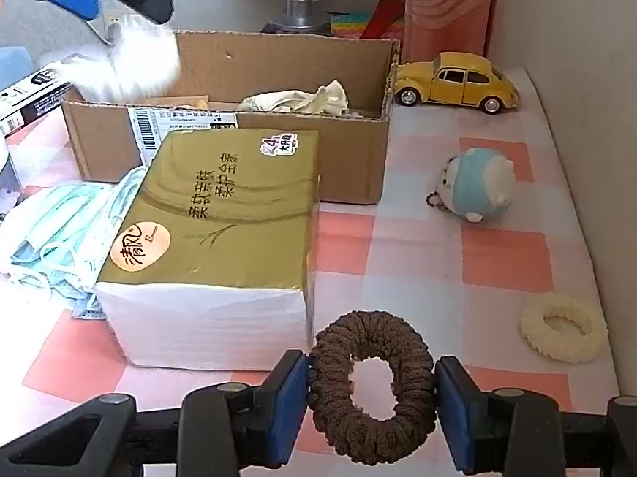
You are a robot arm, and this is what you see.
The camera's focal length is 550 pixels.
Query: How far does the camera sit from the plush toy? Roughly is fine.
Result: 33 cm
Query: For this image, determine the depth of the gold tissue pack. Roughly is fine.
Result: 24 cm
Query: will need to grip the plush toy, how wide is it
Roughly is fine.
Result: 5 cm
